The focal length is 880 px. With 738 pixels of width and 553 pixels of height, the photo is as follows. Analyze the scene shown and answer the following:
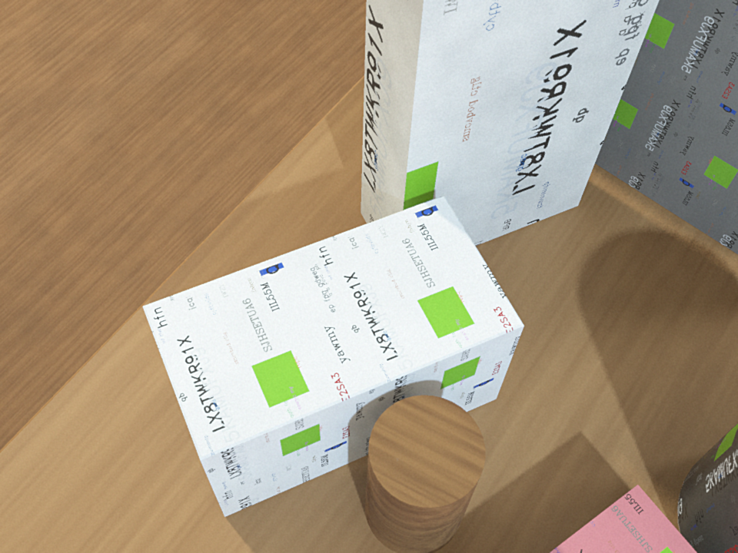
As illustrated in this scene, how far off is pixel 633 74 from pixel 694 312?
114mm

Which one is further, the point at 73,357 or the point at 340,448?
the point at 73,357

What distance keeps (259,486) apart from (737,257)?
253 millimetres

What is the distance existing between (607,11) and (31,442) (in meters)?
0.29

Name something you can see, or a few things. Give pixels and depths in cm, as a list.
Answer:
- cylinder (421,473): 29.8 cm

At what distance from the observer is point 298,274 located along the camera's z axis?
333 mm

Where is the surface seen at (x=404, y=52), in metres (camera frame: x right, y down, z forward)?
(0.012, -0.077, 0.302)

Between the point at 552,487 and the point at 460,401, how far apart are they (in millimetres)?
52

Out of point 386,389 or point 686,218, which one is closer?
point 386,389

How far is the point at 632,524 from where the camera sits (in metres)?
0.32

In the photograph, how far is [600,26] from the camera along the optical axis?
1.060ft

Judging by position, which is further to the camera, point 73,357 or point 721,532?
point 73,357

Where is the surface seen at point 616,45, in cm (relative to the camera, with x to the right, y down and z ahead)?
(9.5, -8.9, 33.8)

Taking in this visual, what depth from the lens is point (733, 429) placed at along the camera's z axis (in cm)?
32.7

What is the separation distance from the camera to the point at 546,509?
36.2 centimetres

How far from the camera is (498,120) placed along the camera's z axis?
345 millimetres

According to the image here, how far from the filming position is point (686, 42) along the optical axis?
0.36 m

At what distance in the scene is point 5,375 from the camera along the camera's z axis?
3.584 feet
